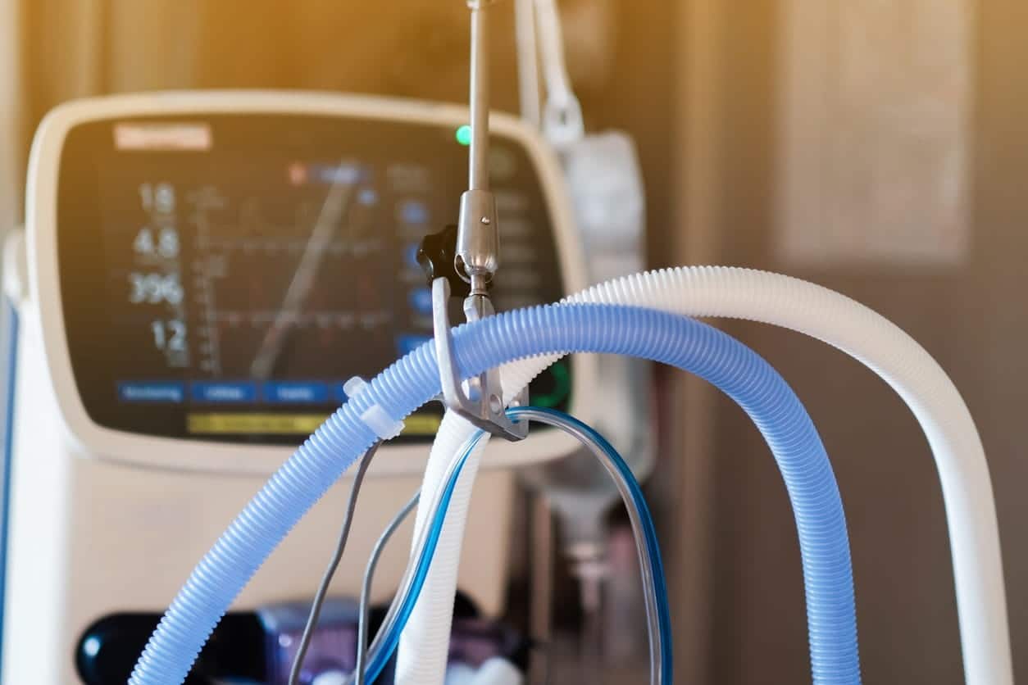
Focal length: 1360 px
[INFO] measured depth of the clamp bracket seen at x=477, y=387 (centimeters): 67.0
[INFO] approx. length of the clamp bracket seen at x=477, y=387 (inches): 3.4
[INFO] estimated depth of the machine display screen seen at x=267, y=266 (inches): 36.3
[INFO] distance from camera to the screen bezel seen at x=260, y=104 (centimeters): 93.7
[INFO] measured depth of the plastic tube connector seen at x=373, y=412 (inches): 25.9
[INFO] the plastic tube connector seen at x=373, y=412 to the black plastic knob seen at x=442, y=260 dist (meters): 0.101
